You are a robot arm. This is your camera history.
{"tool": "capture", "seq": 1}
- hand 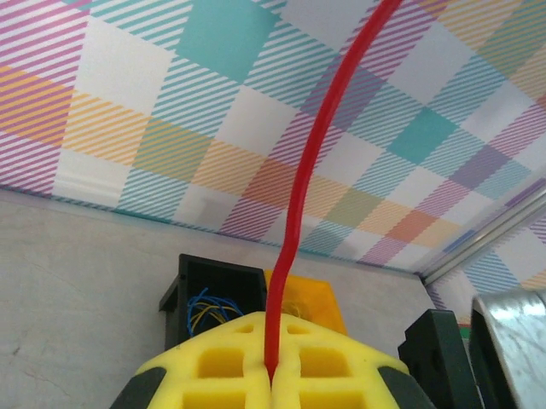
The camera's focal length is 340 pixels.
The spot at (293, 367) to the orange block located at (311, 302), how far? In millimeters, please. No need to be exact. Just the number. 480
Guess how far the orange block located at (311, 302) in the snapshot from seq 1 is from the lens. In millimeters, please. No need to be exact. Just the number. 524
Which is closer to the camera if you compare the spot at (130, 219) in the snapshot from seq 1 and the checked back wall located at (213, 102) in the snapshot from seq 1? checked back wall located at (213, 102) in the snapshot from seq 1
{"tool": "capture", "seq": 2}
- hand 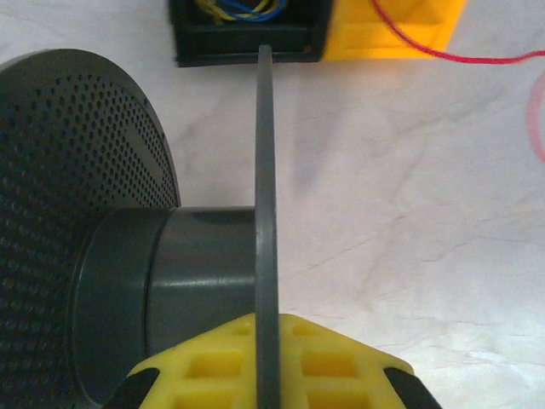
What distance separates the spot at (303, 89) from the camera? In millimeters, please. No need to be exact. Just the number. 302
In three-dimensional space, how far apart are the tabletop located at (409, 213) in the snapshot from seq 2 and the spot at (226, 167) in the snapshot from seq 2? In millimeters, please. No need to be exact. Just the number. 173
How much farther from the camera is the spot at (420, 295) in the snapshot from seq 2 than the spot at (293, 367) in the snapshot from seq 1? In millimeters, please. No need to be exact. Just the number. 235
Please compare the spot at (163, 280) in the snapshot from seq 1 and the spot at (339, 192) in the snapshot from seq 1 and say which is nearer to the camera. spot at (163, 280) in the snapshot from seq 1
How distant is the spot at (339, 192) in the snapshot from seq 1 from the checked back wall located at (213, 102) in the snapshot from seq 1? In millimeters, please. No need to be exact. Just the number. 280
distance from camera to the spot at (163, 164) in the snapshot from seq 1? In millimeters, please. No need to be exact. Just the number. 479
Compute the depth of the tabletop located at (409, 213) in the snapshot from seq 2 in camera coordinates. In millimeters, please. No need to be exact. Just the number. 308
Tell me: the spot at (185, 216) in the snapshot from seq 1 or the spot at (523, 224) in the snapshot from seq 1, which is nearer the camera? spot at (185, 216) in the snapshot from seq 1
